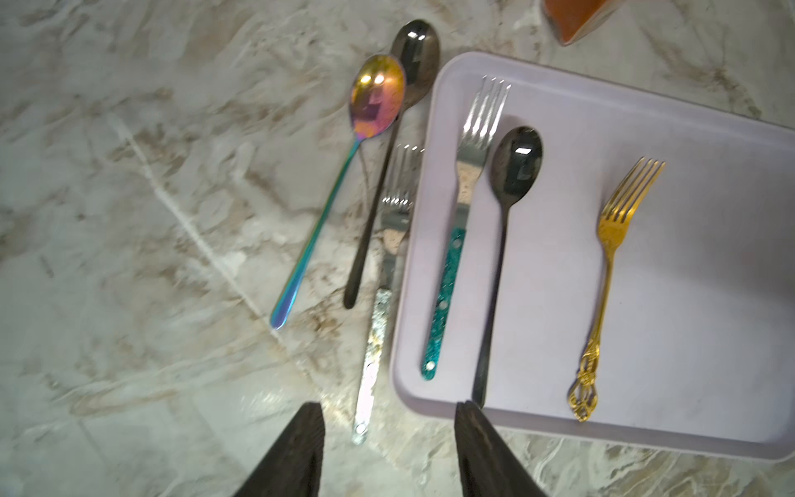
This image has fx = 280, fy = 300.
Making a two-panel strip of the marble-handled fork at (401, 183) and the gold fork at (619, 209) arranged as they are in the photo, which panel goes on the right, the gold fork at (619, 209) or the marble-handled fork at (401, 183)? the gold fork
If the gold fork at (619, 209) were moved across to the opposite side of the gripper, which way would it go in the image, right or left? left
